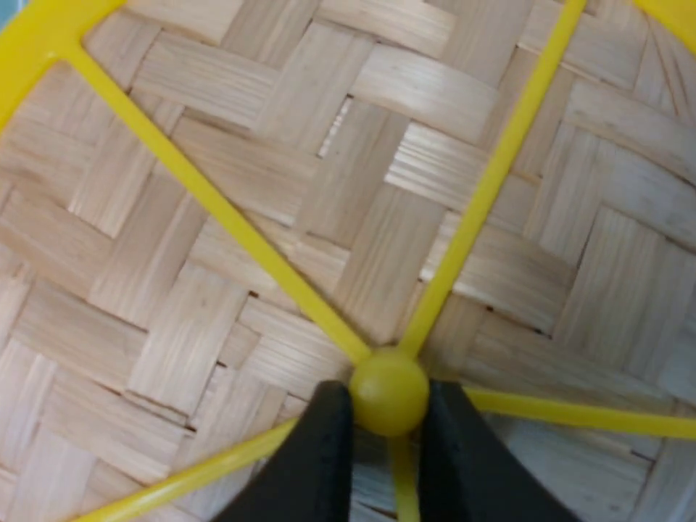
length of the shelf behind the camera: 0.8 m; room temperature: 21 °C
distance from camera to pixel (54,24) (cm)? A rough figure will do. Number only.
14
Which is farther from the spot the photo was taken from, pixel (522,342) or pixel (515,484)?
pixel (522,342)
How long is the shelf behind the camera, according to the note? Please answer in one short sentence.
The shelf behind the camera is 0.8 m long.
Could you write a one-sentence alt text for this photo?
A close-up of woven bamboo strips with yellow spokes meeting at a round yellow knob between two dark gripper fingers.
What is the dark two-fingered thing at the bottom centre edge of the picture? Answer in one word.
Gripper
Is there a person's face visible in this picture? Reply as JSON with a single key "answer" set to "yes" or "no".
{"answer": "no"}
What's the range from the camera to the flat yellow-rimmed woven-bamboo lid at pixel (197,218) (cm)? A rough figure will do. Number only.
13
